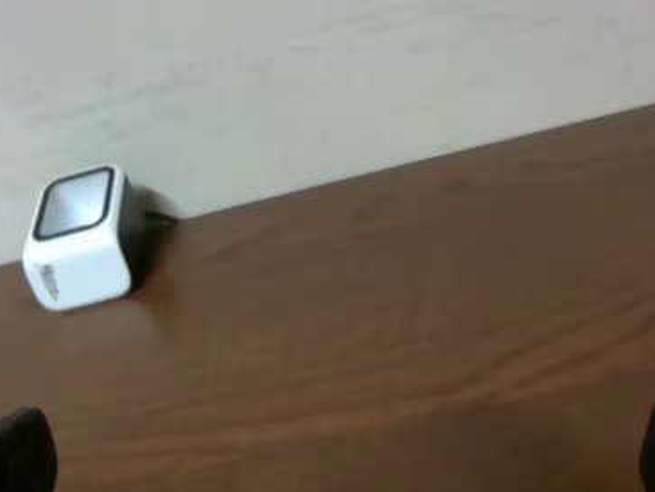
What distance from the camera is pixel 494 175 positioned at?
530 millimetres

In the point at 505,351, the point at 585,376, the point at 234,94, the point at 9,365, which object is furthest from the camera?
the point at 234,94

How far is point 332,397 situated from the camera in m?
0.344

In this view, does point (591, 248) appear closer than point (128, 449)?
No

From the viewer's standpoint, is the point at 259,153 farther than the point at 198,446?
Yes

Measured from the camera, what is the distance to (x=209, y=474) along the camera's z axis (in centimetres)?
32.0

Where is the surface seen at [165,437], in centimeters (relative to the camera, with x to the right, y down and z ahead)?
(-9.8, 11.6, 35.4)

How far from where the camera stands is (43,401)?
16.50 inches

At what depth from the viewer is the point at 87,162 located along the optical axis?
593 mm

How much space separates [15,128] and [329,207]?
1.042 feet

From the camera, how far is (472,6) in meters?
0.523

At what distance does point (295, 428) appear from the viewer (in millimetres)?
331

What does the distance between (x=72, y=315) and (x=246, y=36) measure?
0.965 feet

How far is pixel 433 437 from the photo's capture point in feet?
0.984

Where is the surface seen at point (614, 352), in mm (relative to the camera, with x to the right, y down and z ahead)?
(158, 59, 315)

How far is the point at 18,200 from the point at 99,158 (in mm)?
104

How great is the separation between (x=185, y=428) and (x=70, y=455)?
0.076 metres

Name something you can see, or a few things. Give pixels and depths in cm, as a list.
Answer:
- white cube barcode scanner [81,239]: 48.8 cm
